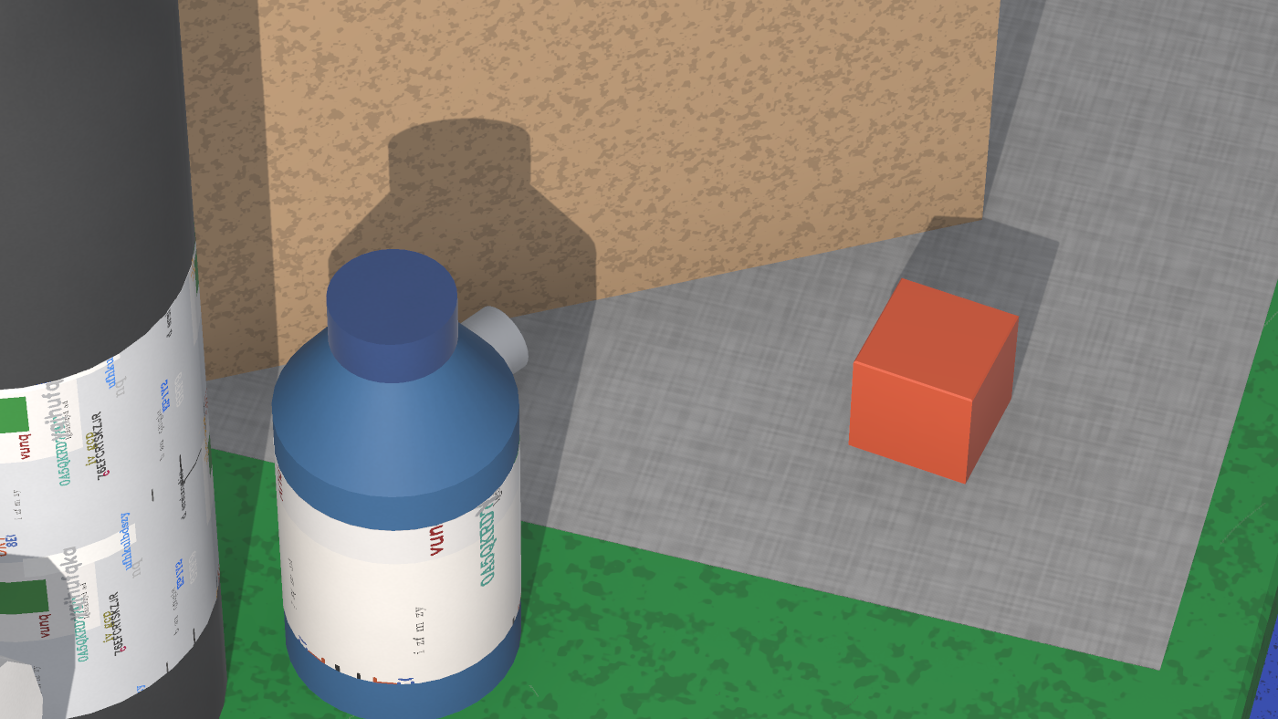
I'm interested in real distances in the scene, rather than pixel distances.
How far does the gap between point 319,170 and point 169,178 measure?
0.578 ft

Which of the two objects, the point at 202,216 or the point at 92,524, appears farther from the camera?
the point at 202,216

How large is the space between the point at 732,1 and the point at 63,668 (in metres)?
0.241

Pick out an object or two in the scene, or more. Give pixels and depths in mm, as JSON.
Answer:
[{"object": "block", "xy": [933, 380], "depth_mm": 1343}]

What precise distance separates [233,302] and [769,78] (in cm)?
14.6

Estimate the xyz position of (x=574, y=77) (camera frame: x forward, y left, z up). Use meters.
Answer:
(1.341, 0.016, 0.070)

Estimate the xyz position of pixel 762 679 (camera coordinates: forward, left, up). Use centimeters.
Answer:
(131.9, -3.0, -7.8)

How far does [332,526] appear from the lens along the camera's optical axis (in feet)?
4.136

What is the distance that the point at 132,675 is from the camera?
4.126 feet

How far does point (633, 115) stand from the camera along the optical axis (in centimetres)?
135.7

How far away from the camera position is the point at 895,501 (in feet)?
4.455

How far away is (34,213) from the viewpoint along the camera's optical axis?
1135 millimetres

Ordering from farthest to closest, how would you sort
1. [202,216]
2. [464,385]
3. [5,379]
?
[202,216] → [464,385] → [5,379]

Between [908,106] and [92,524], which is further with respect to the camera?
[908,106]

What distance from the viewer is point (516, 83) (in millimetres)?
1337

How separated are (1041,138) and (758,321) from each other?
102mm

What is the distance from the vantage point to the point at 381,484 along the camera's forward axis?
1.247 metres

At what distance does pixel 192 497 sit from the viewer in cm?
124.0
